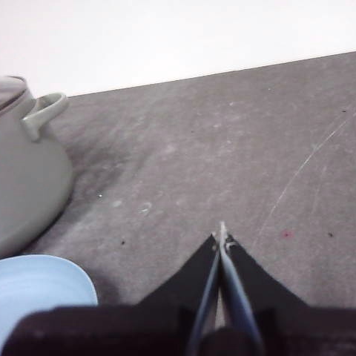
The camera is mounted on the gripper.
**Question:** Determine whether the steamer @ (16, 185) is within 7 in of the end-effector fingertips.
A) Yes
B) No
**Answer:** B) No

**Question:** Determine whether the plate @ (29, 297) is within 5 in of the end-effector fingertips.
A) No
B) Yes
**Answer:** A) No

